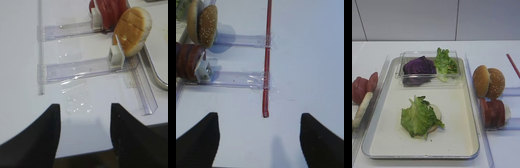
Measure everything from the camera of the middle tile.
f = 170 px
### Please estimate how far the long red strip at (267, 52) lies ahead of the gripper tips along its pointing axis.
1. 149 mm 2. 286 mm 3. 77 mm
2

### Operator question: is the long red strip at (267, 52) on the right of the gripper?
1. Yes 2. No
1

